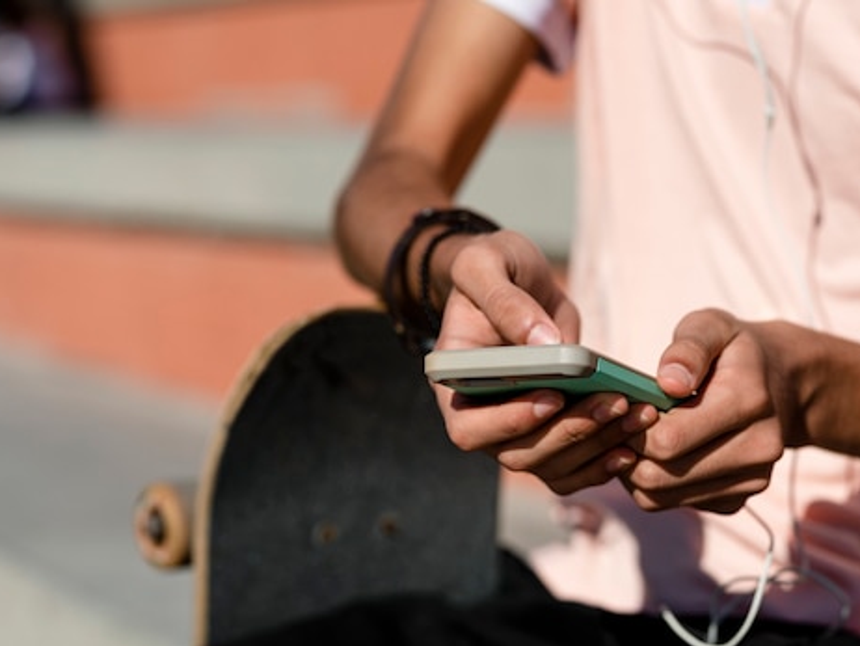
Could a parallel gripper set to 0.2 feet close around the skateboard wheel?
Yes.
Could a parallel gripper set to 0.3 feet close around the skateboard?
No.
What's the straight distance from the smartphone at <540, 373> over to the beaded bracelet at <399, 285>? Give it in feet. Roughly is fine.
1 foot.
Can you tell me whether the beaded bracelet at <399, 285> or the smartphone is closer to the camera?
The smartphone.
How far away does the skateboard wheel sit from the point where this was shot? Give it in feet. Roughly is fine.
5 feet.
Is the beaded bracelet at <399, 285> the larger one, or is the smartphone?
The smartphone.
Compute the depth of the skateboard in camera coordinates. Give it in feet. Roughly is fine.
5 feet.
